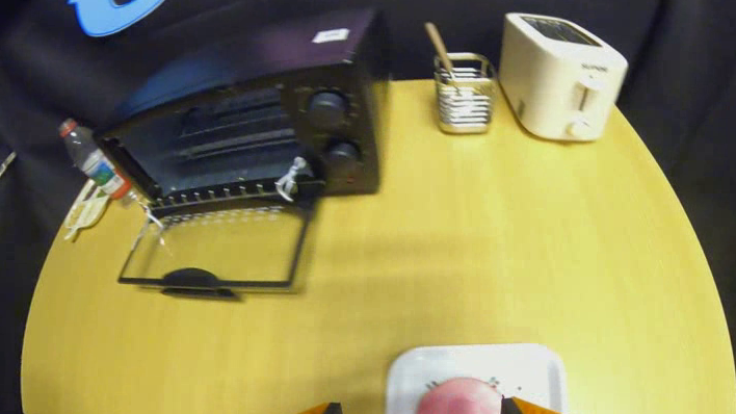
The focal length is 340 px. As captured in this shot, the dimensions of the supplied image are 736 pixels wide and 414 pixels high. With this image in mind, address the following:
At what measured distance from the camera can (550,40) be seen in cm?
35.7

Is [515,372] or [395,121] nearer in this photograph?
[515,372]

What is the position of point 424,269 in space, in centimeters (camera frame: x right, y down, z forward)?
(5.8, 7.4, 33.7)

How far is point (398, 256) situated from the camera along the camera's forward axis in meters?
0.355

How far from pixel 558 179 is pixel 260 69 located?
40.4 centimetres

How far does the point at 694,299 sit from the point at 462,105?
1.441 ft

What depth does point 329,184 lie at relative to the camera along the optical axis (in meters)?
0.411

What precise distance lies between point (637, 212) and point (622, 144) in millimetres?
194

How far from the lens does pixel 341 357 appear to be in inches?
11.09

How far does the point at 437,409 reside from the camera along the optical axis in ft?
0.738

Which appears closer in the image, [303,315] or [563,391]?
[563,391]

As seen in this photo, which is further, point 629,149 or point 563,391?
point 629,149

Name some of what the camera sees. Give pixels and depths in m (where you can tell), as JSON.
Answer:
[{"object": "wire holder", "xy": [464, 96]}, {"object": "white pop-up toaster", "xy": [561, 77], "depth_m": 0.359}, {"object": "round wooden table", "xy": [476, 232], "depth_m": 0.361}, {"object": "black toaster oven", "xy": [248, 123]}, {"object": "white square plate", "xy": [540, 372], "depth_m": 0.232}, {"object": "plastic bottle", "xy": [90, 159]}]

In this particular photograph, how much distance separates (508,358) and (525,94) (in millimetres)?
416

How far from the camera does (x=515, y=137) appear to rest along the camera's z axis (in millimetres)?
483

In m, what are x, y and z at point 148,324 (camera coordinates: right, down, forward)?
(-0.299, 0.154, 0.342)

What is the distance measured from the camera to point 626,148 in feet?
1.461

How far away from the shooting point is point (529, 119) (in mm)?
445
